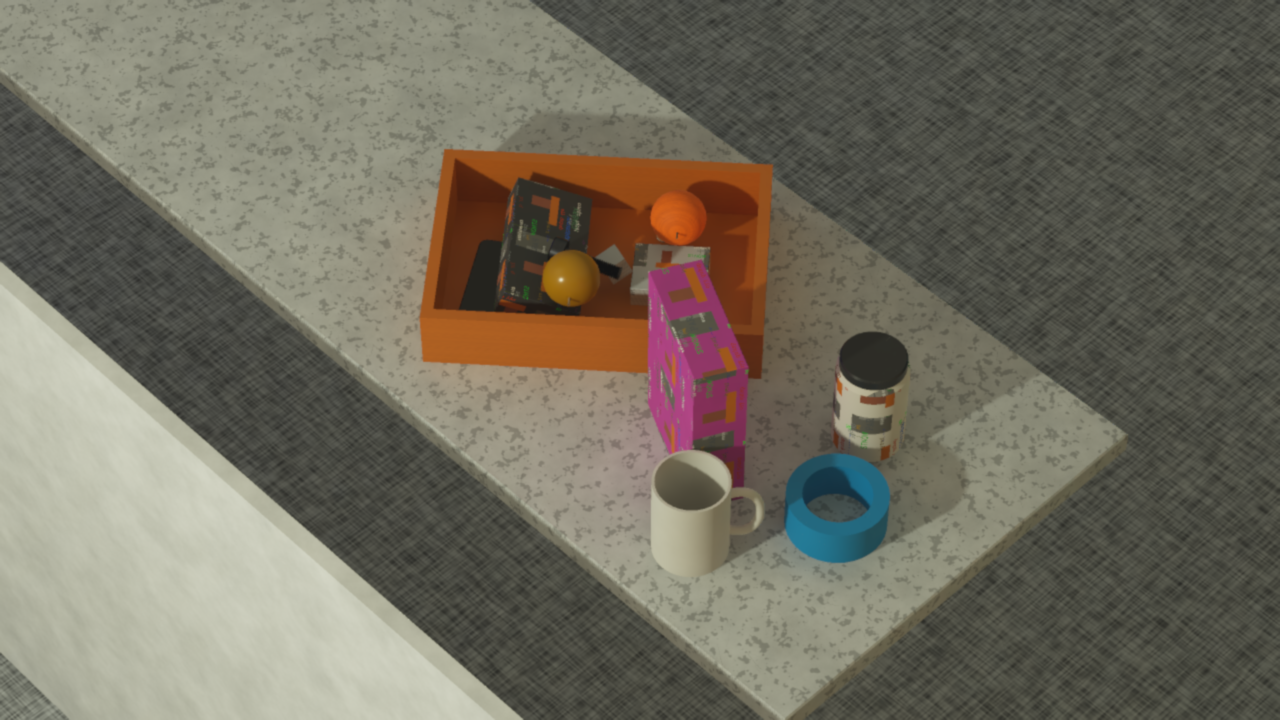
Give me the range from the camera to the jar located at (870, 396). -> It's 3.49 m away.
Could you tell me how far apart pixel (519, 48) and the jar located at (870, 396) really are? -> The distance is about 0.77 m.
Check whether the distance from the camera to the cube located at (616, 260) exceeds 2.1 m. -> yes
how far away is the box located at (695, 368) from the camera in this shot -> Roughly 3.38 m.
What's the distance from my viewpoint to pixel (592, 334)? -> 3.62 m from the camera.
